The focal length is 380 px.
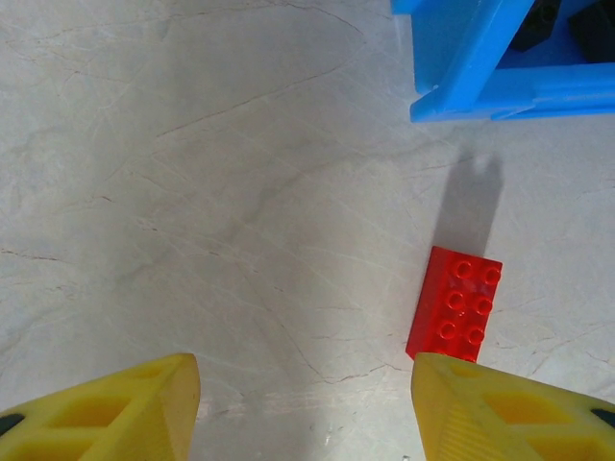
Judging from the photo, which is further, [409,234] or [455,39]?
[409,234]

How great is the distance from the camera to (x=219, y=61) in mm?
189

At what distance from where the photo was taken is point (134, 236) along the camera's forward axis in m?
0.192

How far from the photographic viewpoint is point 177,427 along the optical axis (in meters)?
0.079

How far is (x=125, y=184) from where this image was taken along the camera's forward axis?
18.9 centimetres

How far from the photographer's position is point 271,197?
0.198m

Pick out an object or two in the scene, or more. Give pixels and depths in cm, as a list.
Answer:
- red lego [454,303]: 19.2 cm

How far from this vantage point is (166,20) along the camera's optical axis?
7.25 inches

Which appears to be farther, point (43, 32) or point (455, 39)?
point (43, 32)

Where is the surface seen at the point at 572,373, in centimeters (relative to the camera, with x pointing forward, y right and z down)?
(22.8, 16.5, 8.7)

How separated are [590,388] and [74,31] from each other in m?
0.351

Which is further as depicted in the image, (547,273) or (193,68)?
(547,273)

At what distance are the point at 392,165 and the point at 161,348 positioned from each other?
0.515 ft

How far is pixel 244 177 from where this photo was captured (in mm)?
195

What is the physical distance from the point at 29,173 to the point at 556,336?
30.5 centimetres

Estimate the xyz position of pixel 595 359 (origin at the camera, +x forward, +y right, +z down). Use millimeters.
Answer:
(229, 180, 79)

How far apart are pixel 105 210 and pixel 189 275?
53mm

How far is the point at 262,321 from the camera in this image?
20.4cm
